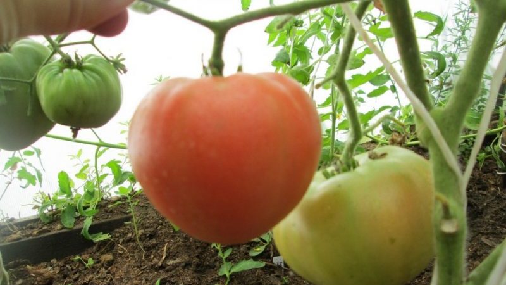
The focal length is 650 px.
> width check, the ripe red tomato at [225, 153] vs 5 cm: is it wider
yes
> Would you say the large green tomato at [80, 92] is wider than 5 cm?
yes
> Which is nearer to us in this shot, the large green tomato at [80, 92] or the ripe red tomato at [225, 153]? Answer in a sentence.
The ripe red tomato is in front.
